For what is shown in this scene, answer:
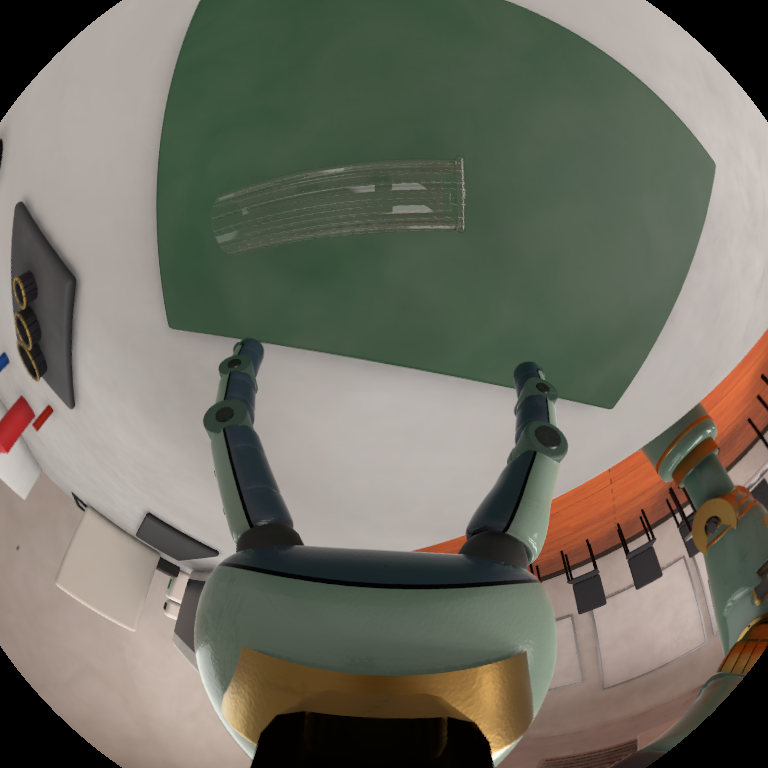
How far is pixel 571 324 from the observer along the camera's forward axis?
119 millimetres

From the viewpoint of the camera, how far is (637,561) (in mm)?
2041

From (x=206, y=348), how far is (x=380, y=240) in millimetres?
128

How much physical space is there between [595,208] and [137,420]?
0.383m

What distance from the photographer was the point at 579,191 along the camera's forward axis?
3.13 inches

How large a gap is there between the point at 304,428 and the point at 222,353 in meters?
0.077

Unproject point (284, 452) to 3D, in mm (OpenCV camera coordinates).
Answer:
(-80, 55, 211)

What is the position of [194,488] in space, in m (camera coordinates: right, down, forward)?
(-0.234, 0.129, 0.274)

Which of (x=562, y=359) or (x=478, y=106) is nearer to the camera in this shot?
(x=478, y=106)

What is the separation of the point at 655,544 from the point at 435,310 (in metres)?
5.877

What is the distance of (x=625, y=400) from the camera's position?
0.168 m

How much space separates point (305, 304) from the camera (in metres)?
0.121

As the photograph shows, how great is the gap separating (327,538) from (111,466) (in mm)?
378

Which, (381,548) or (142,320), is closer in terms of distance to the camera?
(142,320)

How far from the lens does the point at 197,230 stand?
0.315ft

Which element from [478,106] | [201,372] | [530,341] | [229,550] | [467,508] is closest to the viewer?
[478,106]

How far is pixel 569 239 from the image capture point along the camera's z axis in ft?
0.308

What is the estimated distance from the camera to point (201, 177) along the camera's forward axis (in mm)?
81

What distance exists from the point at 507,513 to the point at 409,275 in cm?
9.8

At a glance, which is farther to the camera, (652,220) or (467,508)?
(467,508)

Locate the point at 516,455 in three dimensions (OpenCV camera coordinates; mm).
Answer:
(33, 18, 63)

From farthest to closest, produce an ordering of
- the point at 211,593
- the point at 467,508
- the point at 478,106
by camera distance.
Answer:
the point at 467,508, the point at 478,106, the point at 211,593

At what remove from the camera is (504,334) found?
0.413 ft
